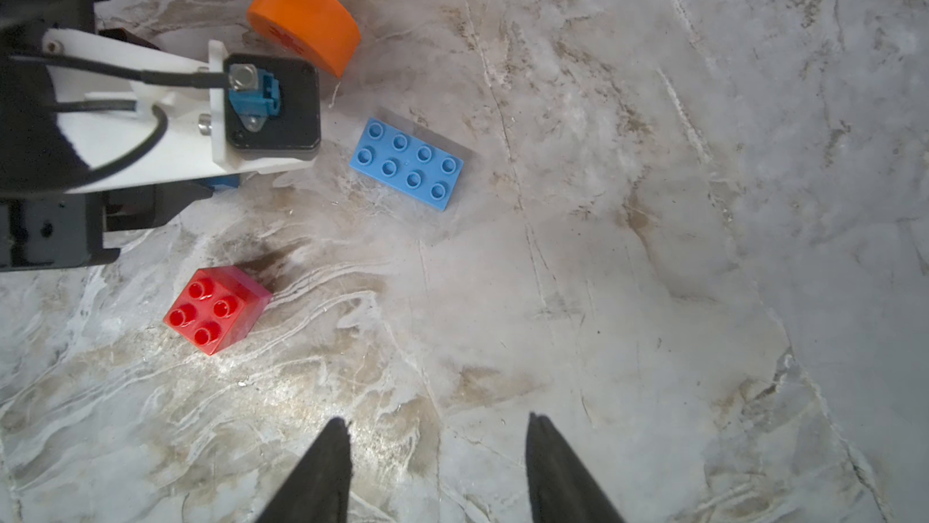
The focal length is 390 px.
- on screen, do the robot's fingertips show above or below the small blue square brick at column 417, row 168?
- Below
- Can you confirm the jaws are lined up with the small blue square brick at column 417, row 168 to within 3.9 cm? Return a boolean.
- True
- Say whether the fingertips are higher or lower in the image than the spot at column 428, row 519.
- Higher
